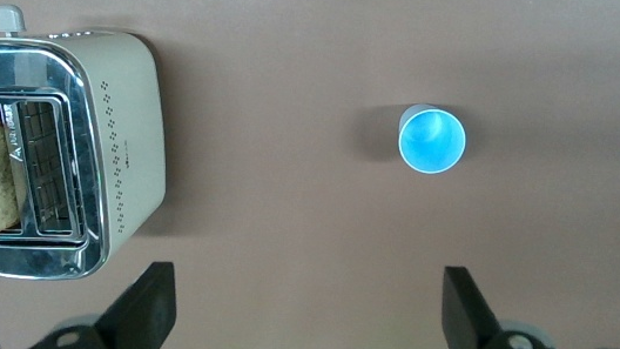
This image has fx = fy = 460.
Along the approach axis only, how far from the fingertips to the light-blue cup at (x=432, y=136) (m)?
0.428 m
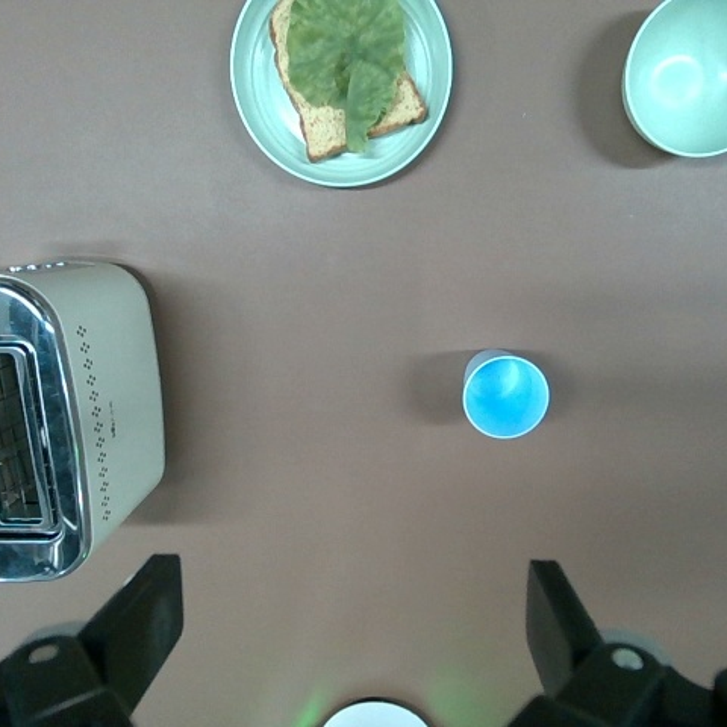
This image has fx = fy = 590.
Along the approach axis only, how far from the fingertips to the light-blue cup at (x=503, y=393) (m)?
0.431 m
